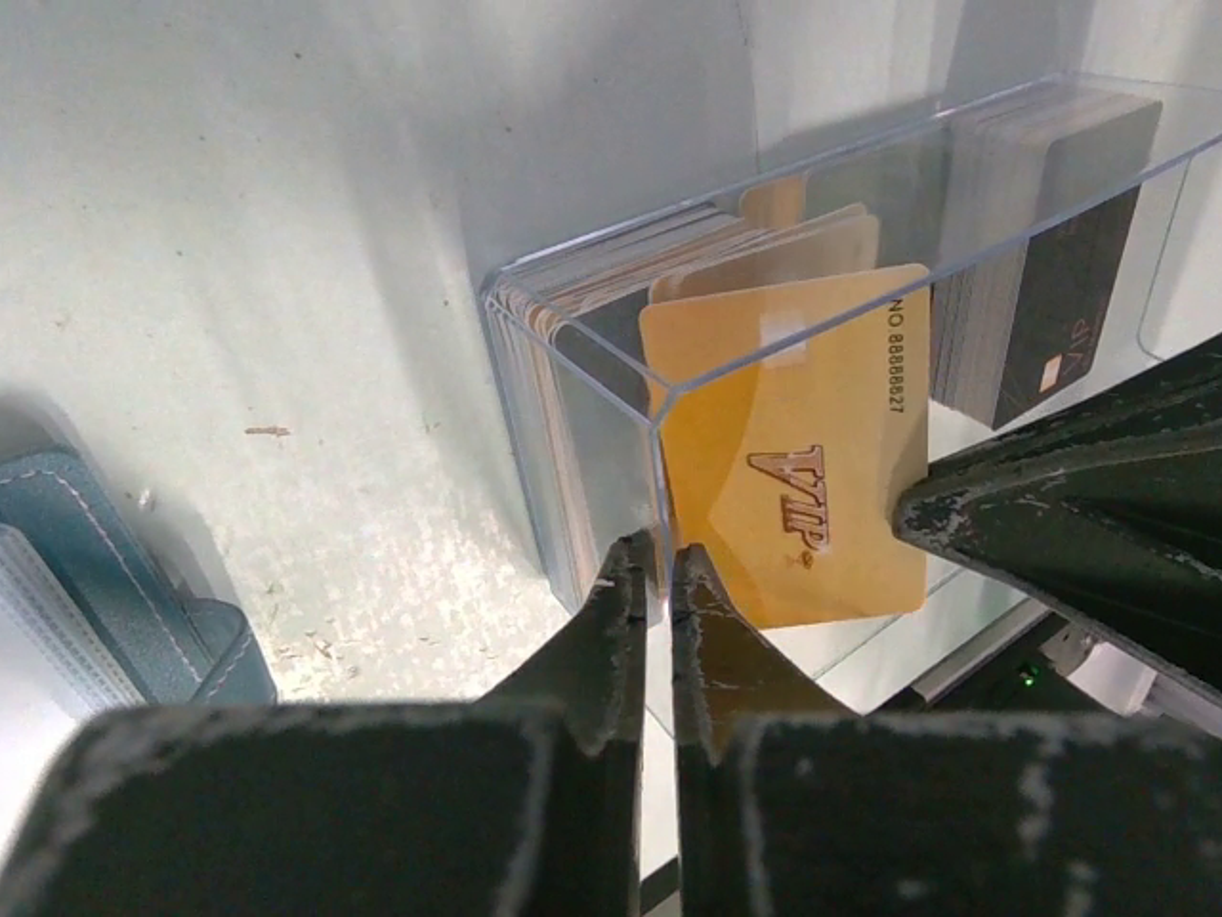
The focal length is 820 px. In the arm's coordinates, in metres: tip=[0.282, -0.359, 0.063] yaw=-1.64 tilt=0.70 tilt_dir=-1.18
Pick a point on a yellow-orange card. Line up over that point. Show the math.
Yellow-orange card: pixel (795, 440)
Spot straight below the gripper: (585, 495)
Gap right in the picture ≈ 0.035 m
Gap up in the picture ≈ 0.010 m
Picture right, in the arm's axes = (cos(yaw), sin(yaw)) = (cos(-1.64), sin(-1.64)) = (-0.069, -0.998)
Picture up, in the arm's axes = (-sin(yaw), cos(yaw)) = (0.998, -0.069)
Move = gap right · picture right + gap up · picture up = 0.035 · (-0.069, -0.998) + 0.010 · (0.998, -0.069) = (0.008, -0.036) m
Goal = tip + move = (0.282, -0.359) + (0.008, -0.036) = (0.290, -0.395) m
Length of the move = √(0.008² + (-0.036)²) = 0.037 m
Lined up to begin with (within 0.02 m)? 0.037 ≥ 0.02, so no
